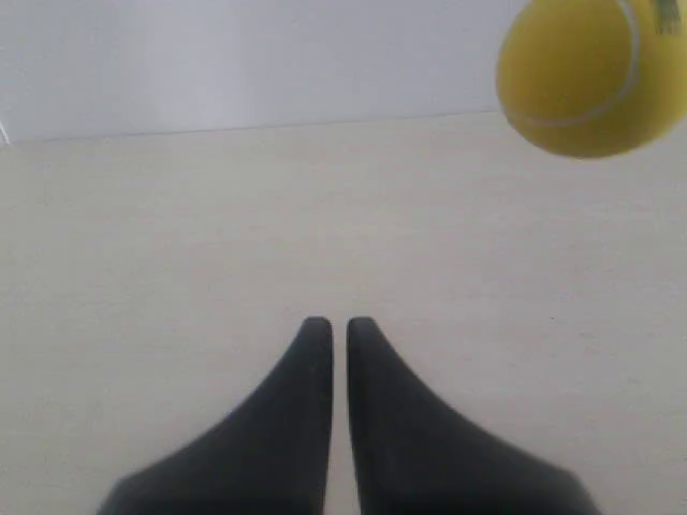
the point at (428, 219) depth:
17.7 in.
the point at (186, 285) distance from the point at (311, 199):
5.5 in.
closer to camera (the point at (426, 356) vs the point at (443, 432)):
The point at (443, 432).
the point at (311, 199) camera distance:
19.0 in.
